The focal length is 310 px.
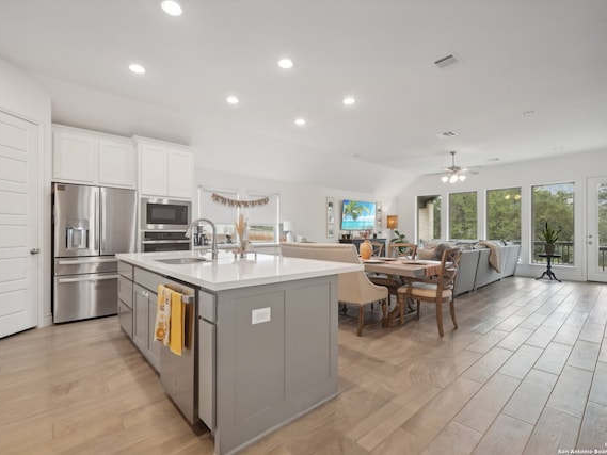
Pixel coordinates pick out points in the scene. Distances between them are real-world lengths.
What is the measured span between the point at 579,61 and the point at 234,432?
4.29m

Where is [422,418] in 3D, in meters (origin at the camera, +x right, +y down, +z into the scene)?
(0.74, 1.18, 1.87)

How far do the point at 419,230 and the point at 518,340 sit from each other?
6.60 meters

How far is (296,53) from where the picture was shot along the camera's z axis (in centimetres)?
287

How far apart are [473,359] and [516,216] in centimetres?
638

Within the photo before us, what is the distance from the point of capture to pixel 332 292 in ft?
6.92

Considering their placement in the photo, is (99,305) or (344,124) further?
(344,124)

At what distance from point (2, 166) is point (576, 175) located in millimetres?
9905

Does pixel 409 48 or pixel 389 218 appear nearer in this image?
pixel 409 48

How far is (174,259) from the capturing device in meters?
2.80

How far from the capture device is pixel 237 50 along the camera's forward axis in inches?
112

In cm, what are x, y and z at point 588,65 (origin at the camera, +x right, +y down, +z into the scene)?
(286, -163, 302)

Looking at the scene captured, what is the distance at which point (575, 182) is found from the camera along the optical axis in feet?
22.2

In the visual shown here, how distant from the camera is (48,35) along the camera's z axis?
270 centimetres

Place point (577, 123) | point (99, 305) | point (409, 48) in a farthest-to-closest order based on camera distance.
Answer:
point (577, 123) → point (99, 305) → point (409, 48)

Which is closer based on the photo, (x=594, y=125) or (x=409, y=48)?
(x=409, y=48)

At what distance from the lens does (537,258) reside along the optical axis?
7343mm

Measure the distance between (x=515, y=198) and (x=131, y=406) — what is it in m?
8.77

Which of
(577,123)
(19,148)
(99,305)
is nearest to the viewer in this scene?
(19,148)

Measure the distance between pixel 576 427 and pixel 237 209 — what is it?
5.72m

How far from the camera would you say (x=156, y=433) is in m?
1.76

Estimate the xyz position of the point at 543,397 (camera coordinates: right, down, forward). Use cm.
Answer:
(166, 118, 208)

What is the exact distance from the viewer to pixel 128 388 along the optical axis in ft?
7.43
